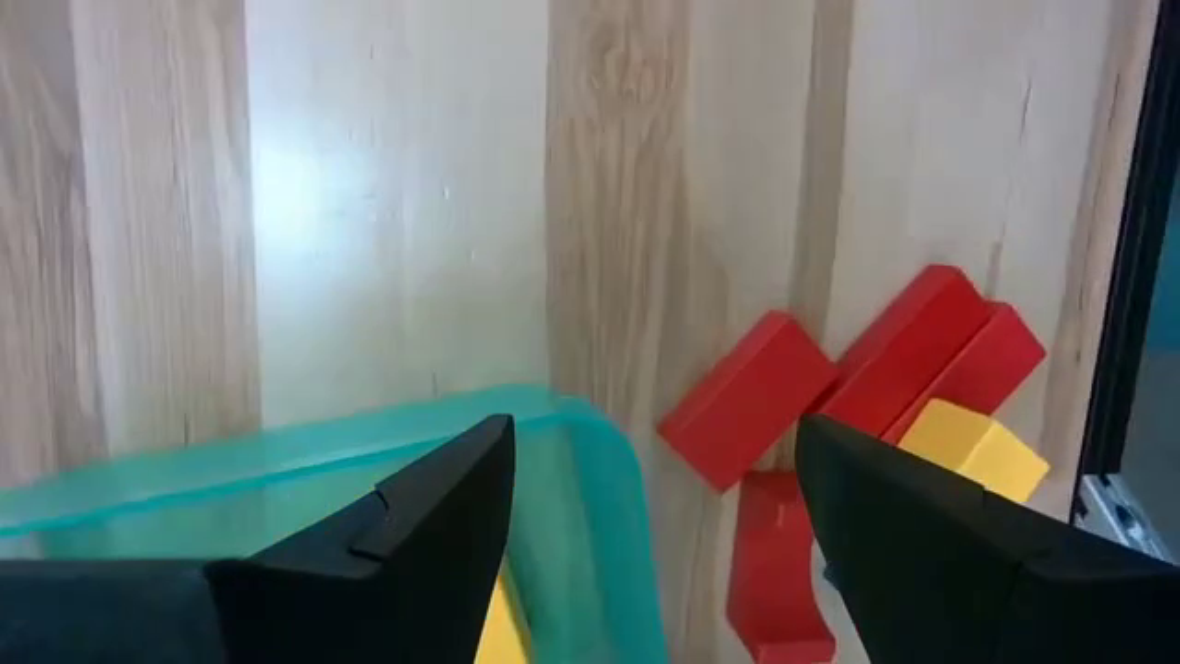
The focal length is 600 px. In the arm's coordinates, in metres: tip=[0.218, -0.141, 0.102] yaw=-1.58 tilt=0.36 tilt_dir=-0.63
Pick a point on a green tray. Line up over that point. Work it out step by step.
Green tray: pixel (552, 423)
Going straight down, the gripper lands at: (566, 378)
Offset right in the image: about -0.006 m
Offset up in the image: about -0.015 m
Image right, in the arm's axes = (cos(yaw), sin(yaw)) = (cos(-1.58), sin(-1.58)) = (-0.009, -1.000)
Image up, in the arm's axes = (-sin(yaw), cos(yaw)) = (1.000, -0.009)
Move = offset right * image right + offset up * image up = -0.006 * (-0.009, -1.000) + (-0.015) * (1.000, -0.009) = (-0.015, 0.006) m
Target = tip + move = (0.218, -0.141) + (-0.015, 0.006) = (0.203, -0.135) m
Distance to move = sqrt((-0.015)^2 + 0.006^2) = 0.016 m
Lined up to begin with (within 0.02 m)? 0.016 < 0.02, so yes
